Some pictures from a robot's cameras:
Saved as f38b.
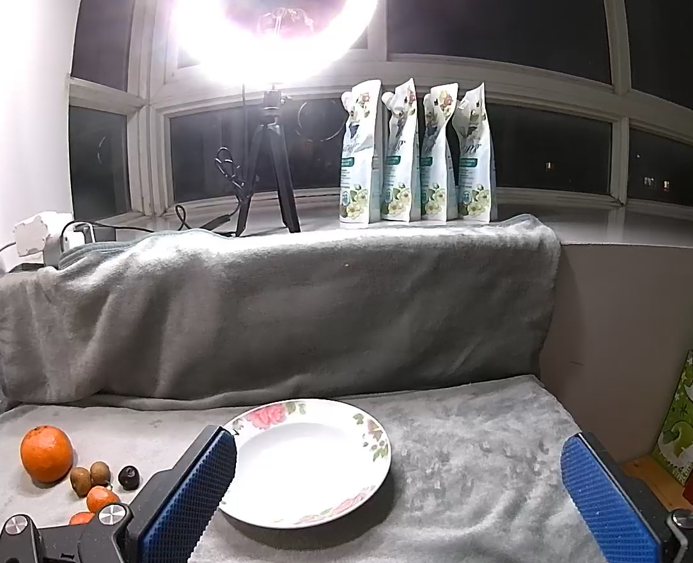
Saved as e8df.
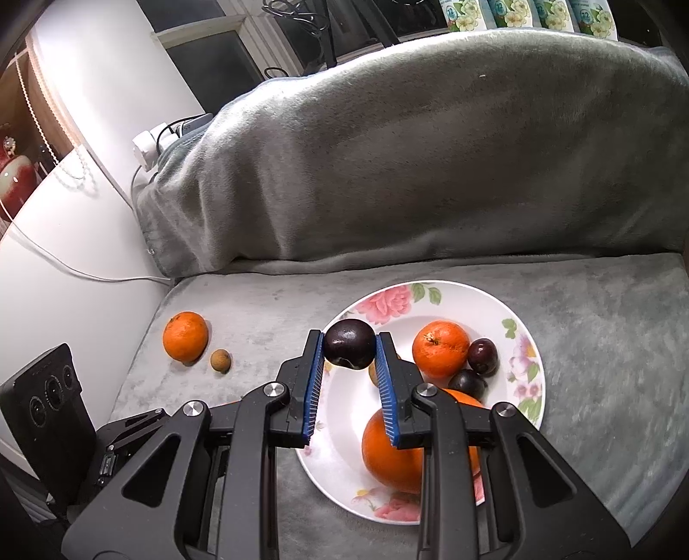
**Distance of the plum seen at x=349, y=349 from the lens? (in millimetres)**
Approx. 115mm.

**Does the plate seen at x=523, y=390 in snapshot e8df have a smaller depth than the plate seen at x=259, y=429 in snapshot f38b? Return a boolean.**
True

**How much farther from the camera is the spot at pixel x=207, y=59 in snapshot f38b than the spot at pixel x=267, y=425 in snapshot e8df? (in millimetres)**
394mm.

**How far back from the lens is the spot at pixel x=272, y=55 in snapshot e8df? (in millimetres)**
Approx. 717mm.

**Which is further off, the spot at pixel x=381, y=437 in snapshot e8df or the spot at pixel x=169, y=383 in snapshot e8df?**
The spot at pixel x=169, y=383 in snapshot e8df.

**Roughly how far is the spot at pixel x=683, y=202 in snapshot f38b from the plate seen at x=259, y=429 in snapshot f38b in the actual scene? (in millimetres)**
Approx. 1804mm.

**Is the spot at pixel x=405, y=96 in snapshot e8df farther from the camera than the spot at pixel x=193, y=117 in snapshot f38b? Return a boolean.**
False

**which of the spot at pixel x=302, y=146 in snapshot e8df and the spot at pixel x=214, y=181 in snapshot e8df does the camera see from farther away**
The spot at pixel x=214, y=181 in snapshot e8df.

